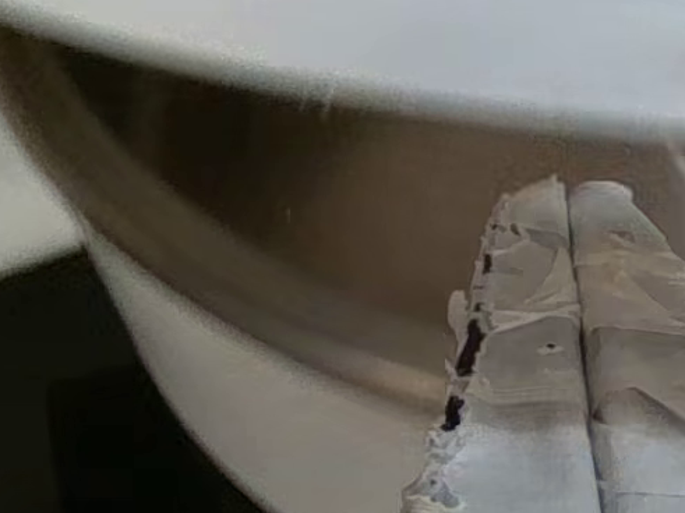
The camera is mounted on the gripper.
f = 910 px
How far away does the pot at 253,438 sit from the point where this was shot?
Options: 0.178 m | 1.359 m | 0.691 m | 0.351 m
0.178 m

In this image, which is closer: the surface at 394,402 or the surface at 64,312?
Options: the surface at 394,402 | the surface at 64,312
the surface at 394,402

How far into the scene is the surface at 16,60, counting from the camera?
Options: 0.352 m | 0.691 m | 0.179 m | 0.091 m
0.179 m

